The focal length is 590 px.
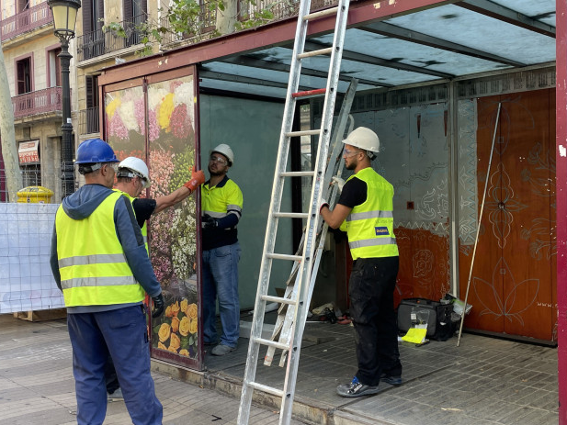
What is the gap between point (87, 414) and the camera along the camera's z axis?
3795 millimetres

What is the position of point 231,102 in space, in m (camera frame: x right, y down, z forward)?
(-0.64, -1.35, 7.25)

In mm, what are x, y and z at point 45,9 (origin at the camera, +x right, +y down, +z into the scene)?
(-9787, -8353, 24530)

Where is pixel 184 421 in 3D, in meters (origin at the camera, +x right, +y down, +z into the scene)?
(-0.76, 1.61, 4.56)

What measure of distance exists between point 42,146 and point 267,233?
2354cm

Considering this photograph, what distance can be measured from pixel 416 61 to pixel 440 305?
2.51m

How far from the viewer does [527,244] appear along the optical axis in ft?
19.5

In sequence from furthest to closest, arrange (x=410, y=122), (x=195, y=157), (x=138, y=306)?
(x=410, y=122)
(x=195, y=157)
(x=138, y=306)

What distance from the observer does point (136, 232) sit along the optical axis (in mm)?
3849

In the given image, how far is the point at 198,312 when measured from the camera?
5399 millimetres

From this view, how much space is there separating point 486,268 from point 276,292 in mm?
2807

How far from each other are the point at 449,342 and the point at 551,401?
1779 mm

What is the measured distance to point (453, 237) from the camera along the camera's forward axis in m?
6.48

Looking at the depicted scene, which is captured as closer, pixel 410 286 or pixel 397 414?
pixel 397 414

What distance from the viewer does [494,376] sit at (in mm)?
4981

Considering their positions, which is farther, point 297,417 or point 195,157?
point 195,157

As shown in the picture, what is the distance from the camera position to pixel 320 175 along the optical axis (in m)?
4.04

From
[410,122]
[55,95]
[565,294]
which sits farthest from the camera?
[55,95]

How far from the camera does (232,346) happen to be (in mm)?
6032

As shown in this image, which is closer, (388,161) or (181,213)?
(181,213)

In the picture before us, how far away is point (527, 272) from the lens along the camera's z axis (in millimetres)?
5955

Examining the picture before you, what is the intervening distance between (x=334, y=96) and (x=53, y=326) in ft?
19.5

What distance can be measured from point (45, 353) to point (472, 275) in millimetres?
4838
